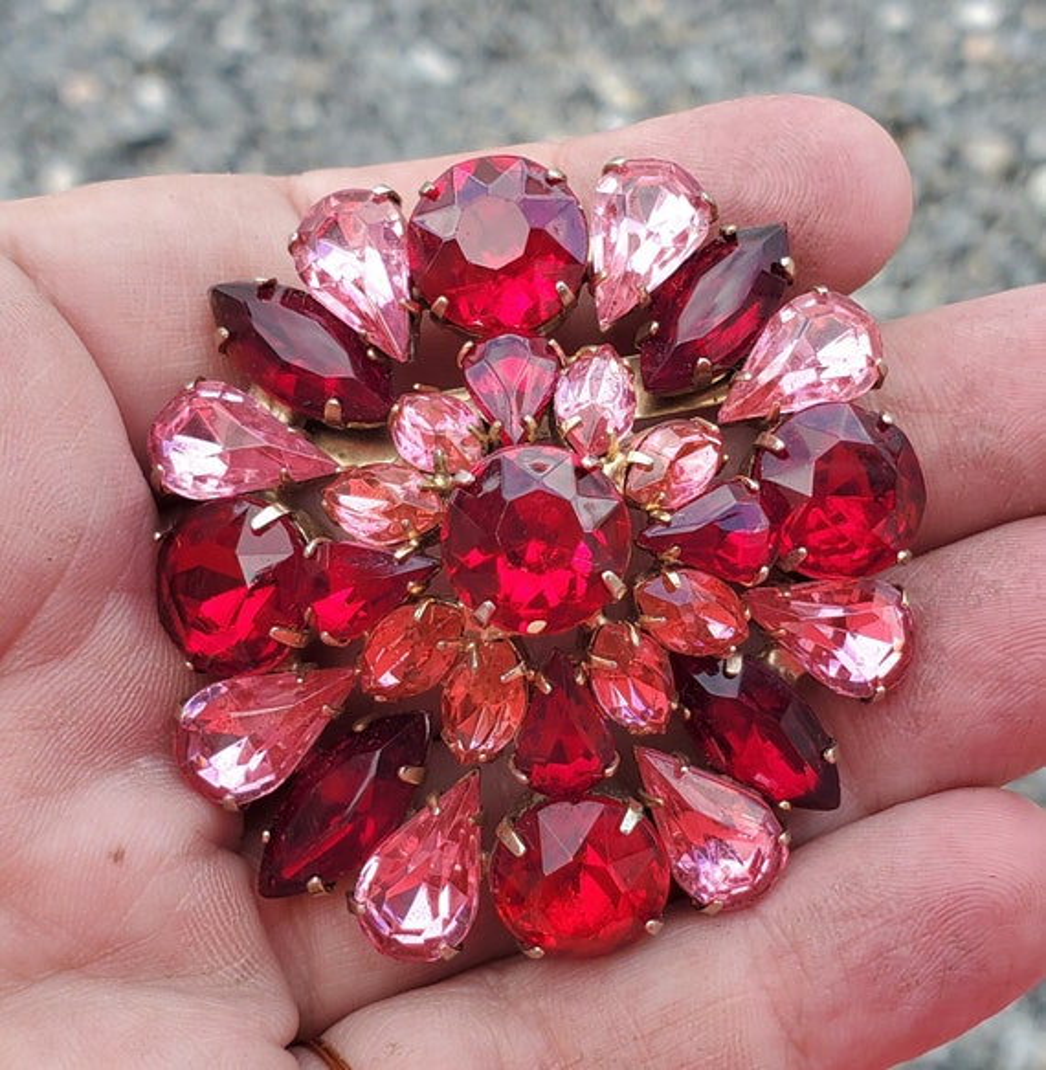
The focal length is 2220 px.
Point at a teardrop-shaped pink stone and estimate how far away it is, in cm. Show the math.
Pixel: (424, 880)
Endpoints: (389, 957), (470, 775)
Size in pixels = √((470 - 389)² + (957 - 775)²) = 199 px
Actual size ≈ 1.5 cm
Distance from the camera = focal length × actual size / size in pixels = 2220 × 1.5 / 199 = 16.7 cm
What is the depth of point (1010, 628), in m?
0.172
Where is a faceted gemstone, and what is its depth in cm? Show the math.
Pixel: (534, 540)
Endpoints: (465, 602), (606, 478)
Size in pixels = √((606 - 465)² + (602 - 478)²) = 188 px
Actual size ≈ 1.3 cm
Distance from the camera = focal length × actual size / size in pixels = 2220 × 1.3 / 188 = 15.4 cm
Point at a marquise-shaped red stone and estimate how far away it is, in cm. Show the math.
Pixel: (342, 804)
Endpoints: (263, 894), (422, 714)
Size in pixels = √((422 - 263)² + (894 - 714)²) = 240 px
Actual size ≈ 1.8 cm
Distance from the camera = focal length × actual size / size in pixels = 2220 × 1.8 / 240 = 16.6 cm
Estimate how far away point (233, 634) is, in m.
0.167
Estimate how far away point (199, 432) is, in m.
0.168
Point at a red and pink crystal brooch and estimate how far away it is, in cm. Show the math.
Pixel: (529, 553)
Endpoints: (391, 955), (667, 167)
Size in pixels = √((667 - 391)² + (955 - 167)²) = 835 px
Actual size ≈ 6.3 cm
Distance from the camera = focal length × actual size / size in pixels = 2220 × 6.3 / 835 = 16.7 cm
